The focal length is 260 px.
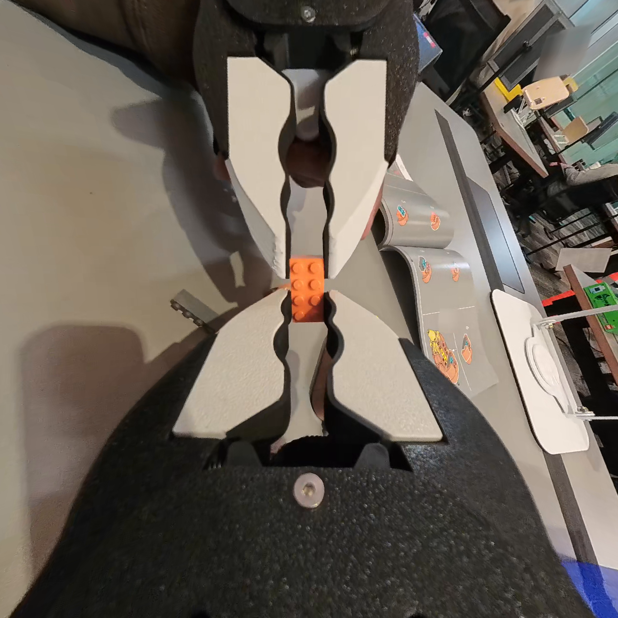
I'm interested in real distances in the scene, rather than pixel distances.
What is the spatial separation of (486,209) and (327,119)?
0.564 m

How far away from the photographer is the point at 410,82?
11.0cm

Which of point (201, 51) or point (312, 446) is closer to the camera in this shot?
point (201, 51)

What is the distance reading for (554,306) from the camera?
4.598ft

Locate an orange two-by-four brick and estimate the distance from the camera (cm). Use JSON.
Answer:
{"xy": [306, 290], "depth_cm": 12.5}

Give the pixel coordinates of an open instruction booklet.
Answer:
(441, 301)

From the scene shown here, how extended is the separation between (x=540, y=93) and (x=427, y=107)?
8.456ft

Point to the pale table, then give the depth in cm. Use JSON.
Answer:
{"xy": [83, 167], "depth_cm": 16.1}

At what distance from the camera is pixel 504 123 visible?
6.190 feet

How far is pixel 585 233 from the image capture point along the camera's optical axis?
435.6cm

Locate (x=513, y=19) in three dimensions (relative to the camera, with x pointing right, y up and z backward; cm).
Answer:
(109.7, 155.1, -139.1)

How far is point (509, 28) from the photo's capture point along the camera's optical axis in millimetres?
1423

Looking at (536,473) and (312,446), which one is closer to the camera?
(312,446)

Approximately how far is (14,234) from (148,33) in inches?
6.18

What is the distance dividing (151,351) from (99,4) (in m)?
0.223

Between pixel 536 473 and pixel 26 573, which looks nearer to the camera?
pixel 26 573

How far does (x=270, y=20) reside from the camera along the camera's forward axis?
0.104 metres

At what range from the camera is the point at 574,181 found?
8.802ft

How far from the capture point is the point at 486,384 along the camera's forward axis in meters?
0.304

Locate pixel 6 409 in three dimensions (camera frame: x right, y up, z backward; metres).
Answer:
(-0.129, -0.043, -0.111)

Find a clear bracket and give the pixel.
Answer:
(542,368)
